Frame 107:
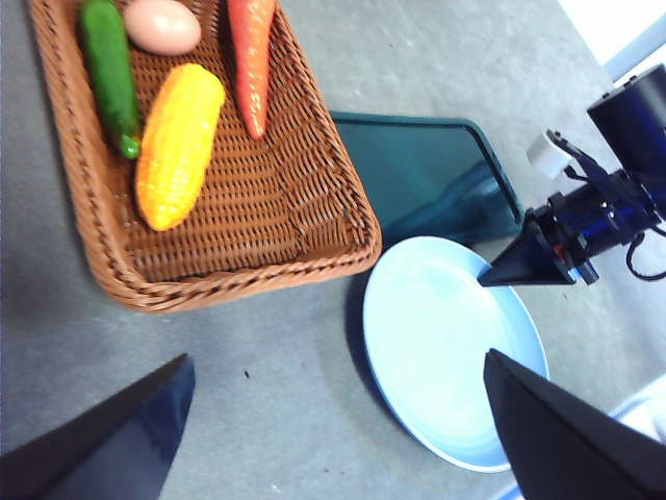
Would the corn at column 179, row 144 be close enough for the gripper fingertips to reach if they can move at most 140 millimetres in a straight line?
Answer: no
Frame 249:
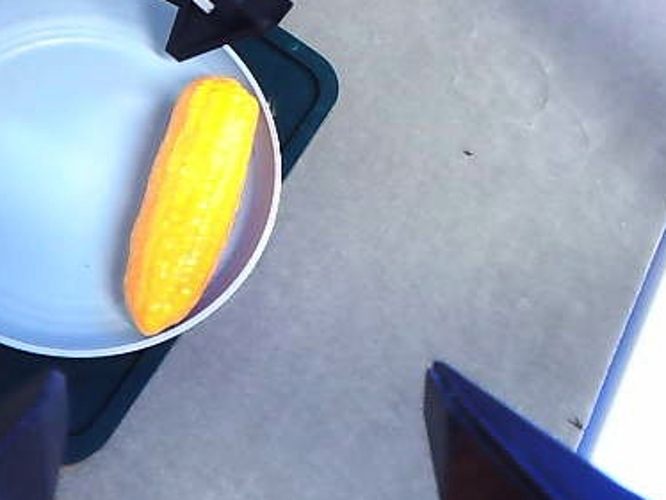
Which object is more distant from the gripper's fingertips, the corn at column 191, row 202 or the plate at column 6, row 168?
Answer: plate
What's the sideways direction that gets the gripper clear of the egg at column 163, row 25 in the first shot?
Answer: right
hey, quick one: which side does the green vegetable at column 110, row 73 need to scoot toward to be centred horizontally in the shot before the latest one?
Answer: right
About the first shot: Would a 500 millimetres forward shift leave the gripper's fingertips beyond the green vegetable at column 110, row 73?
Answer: yes
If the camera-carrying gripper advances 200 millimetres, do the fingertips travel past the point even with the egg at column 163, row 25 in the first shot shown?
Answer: no
